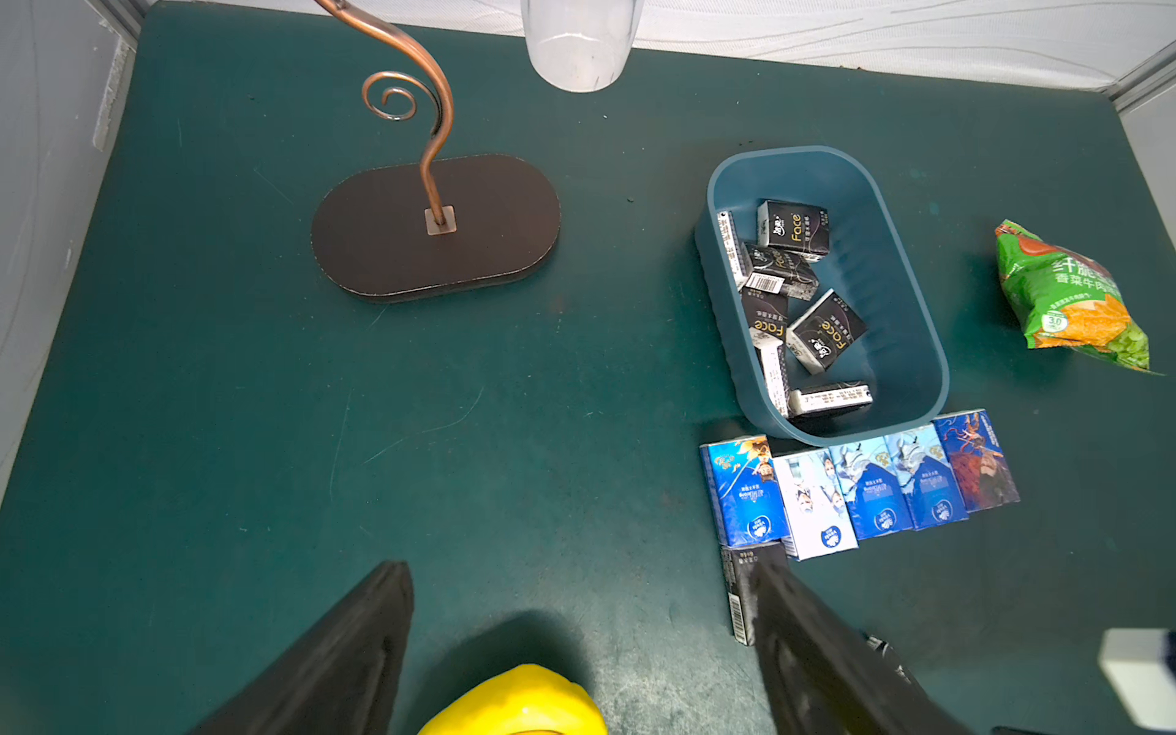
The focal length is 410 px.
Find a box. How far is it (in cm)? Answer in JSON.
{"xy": [741, 470], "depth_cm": 32.7}
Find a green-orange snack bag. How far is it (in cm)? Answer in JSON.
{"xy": [1063, 297], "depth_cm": 36.3}
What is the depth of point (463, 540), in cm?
31.9
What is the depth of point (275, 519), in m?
0.310
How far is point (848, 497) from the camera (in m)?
0.330
